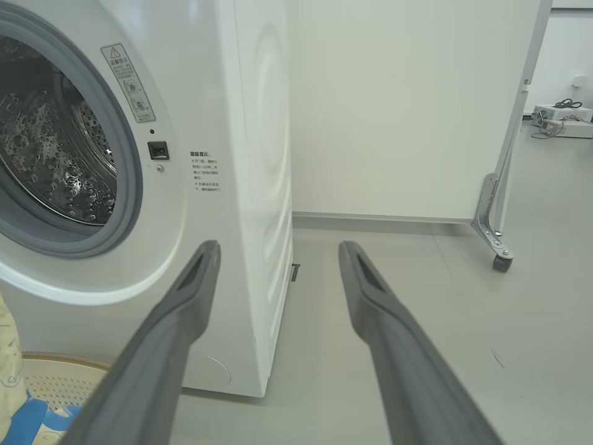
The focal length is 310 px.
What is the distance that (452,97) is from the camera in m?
0.868

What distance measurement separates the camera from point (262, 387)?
49.4 centimetres

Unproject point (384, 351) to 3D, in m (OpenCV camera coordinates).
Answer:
(0.022, 0.033, 0.078)

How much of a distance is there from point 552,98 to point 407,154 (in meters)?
3.301

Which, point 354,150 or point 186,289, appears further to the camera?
point 354,150

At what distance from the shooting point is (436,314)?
2.428ft

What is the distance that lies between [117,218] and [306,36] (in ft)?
2.339

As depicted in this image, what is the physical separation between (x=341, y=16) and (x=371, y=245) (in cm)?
64.7

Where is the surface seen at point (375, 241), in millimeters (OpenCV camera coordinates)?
(258, 66, 1050)

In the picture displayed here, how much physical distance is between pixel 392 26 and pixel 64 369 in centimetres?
102.3

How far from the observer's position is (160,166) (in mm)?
336

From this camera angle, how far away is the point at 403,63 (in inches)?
33.17

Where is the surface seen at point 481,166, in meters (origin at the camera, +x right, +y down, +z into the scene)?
(0.529, -0.160, 0.940)

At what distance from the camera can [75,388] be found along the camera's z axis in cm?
45.0

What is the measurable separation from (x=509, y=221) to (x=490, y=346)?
69.1 cm

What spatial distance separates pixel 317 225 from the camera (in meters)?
1.163

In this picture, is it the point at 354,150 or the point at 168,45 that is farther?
the point at 354,150

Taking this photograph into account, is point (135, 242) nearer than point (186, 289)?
No

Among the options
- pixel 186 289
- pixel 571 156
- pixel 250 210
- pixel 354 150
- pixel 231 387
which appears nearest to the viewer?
pixel 186 289

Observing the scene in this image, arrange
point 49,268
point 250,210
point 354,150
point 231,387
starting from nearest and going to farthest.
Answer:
point 250,210 < point 49,268 < point 231,387 < point 354,150

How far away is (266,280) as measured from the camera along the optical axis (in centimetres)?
50.3

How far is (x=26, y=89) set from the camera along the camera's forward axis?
0.427 metres

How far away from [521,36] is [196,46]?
0.874 metres
